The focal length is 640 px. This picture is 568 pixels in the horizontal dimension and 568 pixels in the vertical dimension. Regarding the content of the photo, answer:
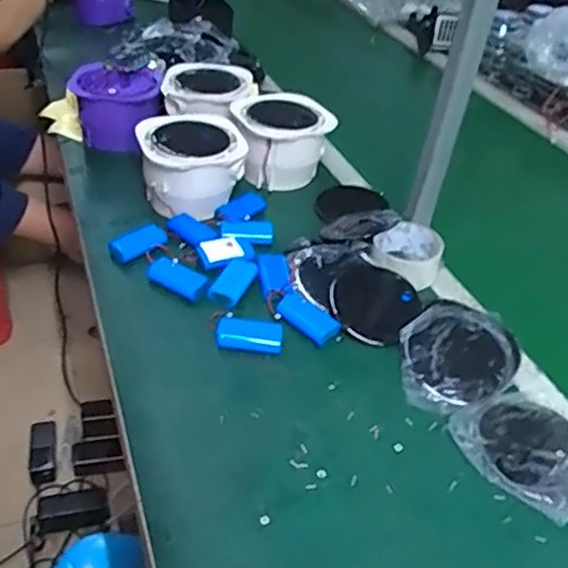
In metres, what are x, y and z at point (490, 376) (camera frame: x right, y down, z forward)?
(0.208, 0.092, 0.673)

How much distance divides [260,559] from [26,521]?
0.971 m

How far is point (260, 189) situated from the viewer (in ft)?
3.090

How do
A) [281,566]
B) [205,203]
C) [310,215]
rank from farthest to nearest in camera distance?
[310,215] → [205,203] → [281,566]

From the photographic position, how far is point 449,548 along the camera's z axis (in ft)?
1.780

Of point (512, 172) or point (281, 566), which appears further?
point (512, 172)

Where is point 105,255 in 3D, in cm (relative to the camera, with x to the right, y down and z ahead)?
(-22.7, -3.6, 79.7)

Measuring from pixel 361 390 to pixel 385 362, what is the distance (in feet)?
0.173

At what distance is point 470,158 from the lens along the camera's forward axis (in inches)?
57.82

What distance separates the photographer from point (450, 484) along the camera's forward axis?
1.926ft

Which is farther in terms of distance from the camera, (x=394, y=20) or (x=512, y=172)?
(x=394, y=20)

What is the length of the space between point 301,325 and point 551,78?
0.748 metres

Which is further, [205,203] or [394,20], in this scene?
[394,20]

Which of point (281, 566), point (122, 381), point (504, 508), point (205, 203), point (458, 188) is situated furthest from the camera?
point (458, 188)

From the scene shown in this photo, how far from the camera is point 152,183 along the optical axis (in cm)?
82.5

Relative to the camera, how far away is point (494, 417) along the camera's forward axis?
64.3 centimetres

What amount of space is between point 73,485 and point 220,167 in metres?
0.876

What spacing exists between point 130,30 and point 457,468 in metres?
1.250

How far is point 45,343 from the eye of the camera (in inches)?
67.14

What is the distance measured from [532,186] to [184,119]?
0.795 m

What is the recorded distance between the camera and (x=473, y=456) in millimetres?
613

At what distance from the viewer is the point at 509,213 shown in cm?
139.7

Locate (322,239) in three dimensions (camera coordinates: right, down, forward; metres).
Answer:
(0.049, -0.059, 0.823)
